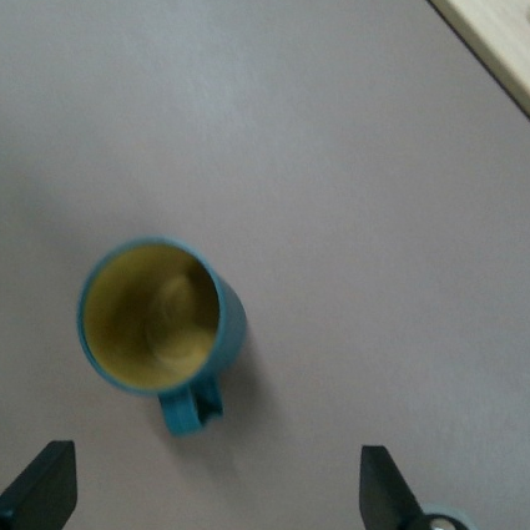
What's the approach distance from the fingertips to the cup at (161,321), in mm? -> ~189 mm
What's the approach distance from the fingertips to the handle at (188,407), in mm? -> ~91 mm
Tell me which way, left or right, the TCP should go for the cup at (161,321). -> left
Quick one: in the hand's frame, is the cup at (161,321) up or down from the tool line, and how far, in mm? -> 22 mm up
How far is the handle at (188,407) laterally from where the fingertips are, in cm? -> 2.2 cm to the left
